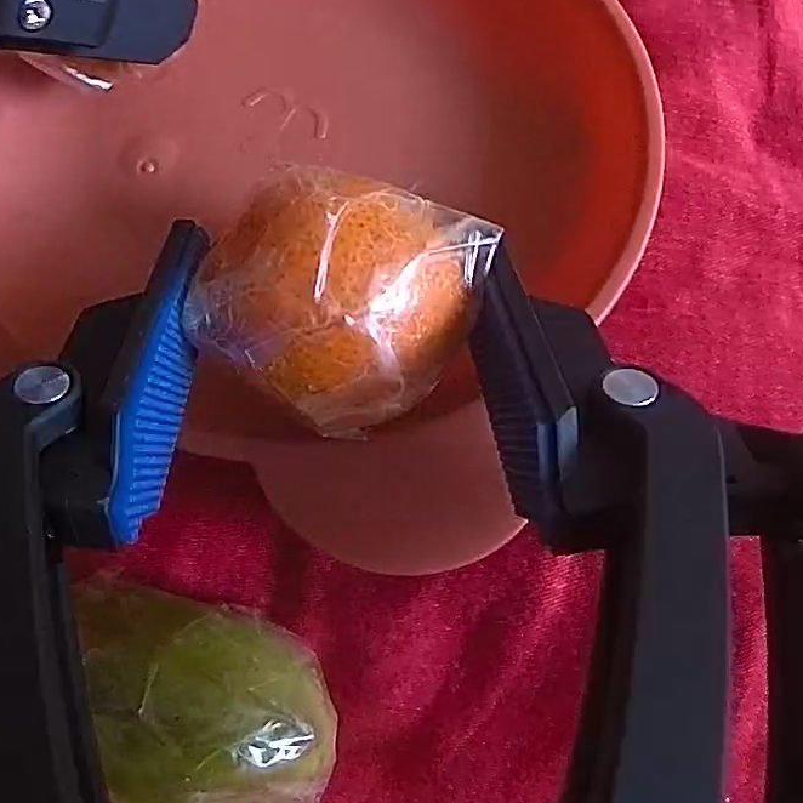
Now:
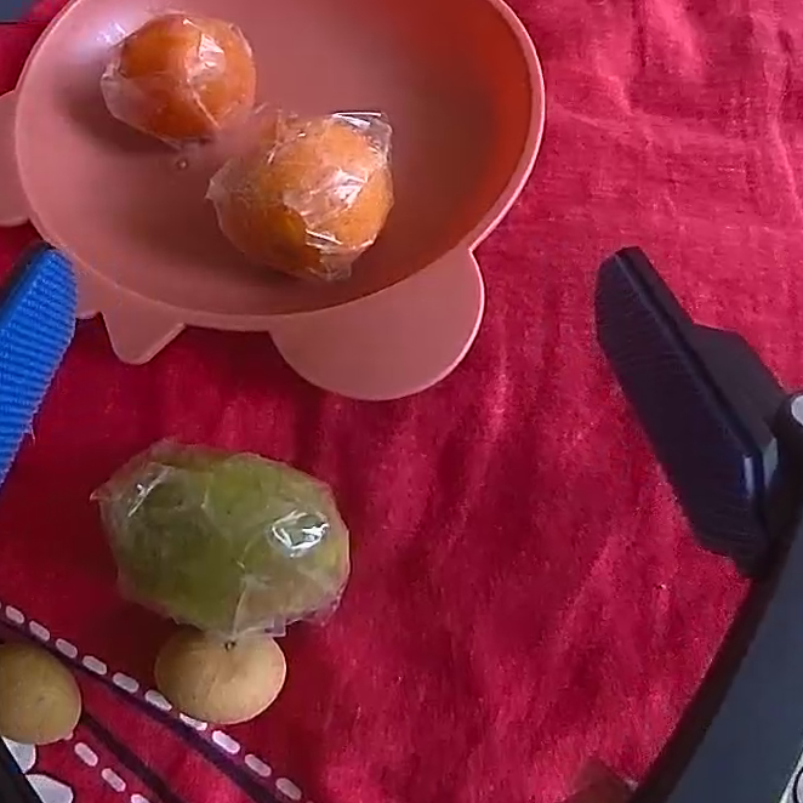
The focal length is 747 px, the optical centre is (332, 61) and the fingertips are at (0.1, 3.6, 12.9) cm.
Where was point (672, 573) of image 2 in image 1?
[739, 781]
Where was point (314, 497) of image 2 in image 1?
[294, 691]
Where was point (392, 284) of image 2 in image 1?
[433, 421]
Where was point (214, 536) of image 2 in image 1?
[157, 745]
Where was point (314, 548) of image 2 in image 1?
[290, 763]
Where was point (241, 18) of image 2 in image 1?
out of view
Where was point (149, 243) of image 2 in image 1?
[92, 287]
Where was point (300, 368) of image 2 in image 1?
[291, 518]
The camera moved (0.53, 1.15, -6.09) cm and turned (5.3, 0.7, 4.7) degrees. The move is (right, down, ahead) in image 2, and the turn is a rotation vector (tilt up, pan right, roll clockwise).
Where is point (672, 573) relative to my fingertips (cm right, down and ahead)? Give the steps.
Match in image 1: (739, 781)
Lens distortion: too large to triangulate
Depth ≈ 11.1 cm
Right of the camera ≈ 6.8 cm
Down from the camera ≈ 10.2 cm
From the fingertips = (right, down, depth) − fingertips = (6.8, 10.2, 11.1) − (0.1, 3.6, 12.9) = (6.7, 6.6, -1.8) cm
Between the fingers? no
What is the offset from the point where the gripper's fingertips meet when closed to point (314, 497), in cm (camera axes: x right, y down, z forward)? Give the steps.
Match in image 1: (294, 691)
Lens distortion: too large to triangulate
Depth ≈ 13.2 cm
Right of the camera ≈ -0.3 cm
Down from the camera ≈ 8.8 cm
From the fingertips = (right, down, depth) − fingertips = (-0.3, 8.8, 13.2) − (0.1, 3.6, 12.9) = (-0.4, 5.2, 0.3) cm
Between the fingers? no
